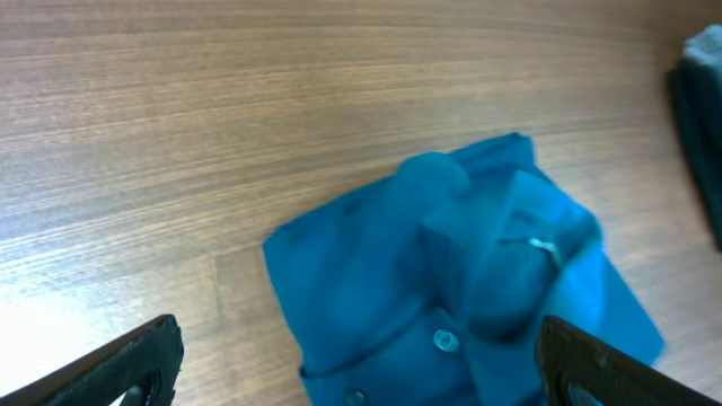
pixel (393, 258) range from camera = 22 cm
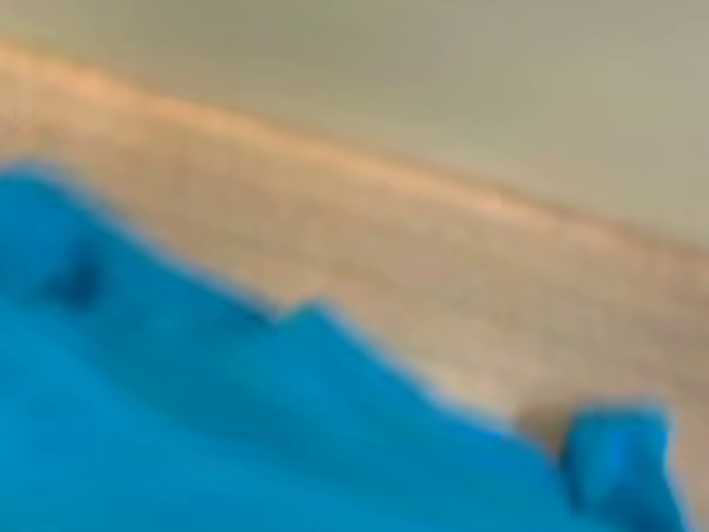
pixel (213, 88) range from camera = 71 cm
